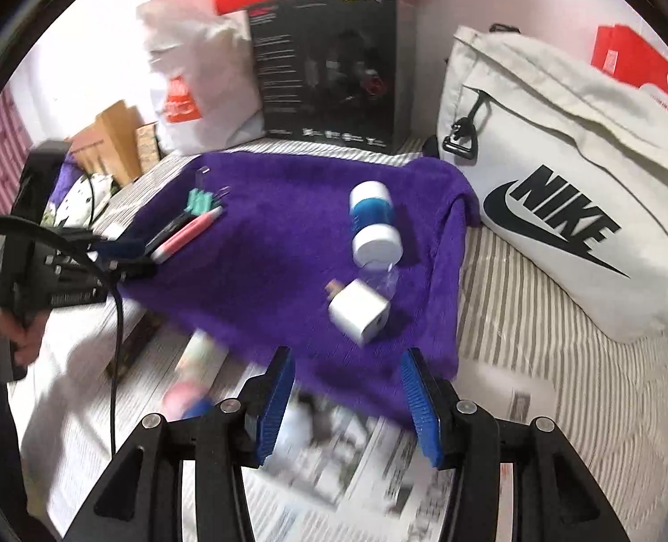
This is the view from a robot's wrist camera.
What's the distance to the grey-and-white striped cover at [544, 318] from the camera position?
Options: 14.3 inches | 3.4 inches | 29.2 inches | 7.0 inches
=> 7.0 inches
What's the straight distance from the grey-and-white striped cover at [544, 318] over to the surface at [413, 373]?
Options: 4.5 inches | 3.0 inches | 6.6 inches | 2.0 inches
=> 6.6 inches
between the surface at [346, 53] and the surface at [506, 139] which is further from camera
Options: the surface at [506, 139] | the surface at [346, 53]
=> the surface at [346, 53]
Range to the surface at [359, 239]?
Options: 5.4 inches | 7.8 inches
=> 7.8 inches
Report the point-to-point distance between the surface at [188, 453] and the surface at [220, 227].
Options: 13.4 inches | 9.5 inches
=> 9.5 inches
How far off is the surface at [220, 227] from whoever took this picture?
Options: 15.0 inches | 10.6 inches
=> 10.6 inches
